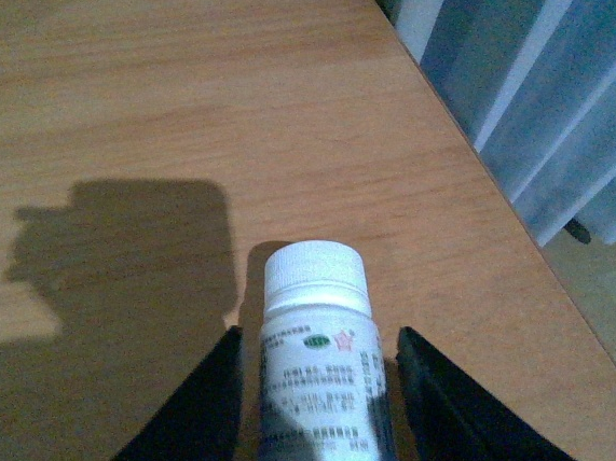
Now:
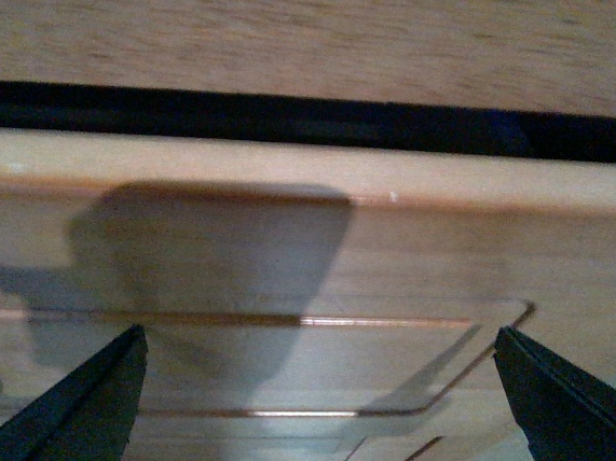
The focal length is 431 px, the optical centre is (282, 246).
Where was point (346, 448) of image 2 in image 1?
out of view
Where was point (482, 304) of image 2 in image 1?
out of view
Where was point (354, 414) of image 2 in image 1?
out of view
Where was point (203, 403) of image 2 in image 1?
out of view
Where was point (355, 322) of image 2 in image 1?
out of view
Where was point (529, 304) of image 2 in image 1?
out of view
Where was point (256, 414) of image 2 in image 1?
out of view
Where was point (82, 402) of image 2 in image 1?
on the gripper
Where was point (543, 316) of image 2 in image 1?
out of view
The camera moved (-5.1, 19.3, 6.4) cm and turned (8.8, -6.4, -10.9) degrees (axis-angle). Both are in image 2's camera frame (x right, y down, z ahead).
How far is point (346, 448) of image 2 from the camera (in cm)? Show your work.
In image 1: out of view, so can't triangulate
Depth ≈ 20.7 cm
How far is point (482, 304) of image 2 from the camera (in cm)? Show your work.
In image 1: out of view, so can't triangulate
Depth ≈ 10.1 cm
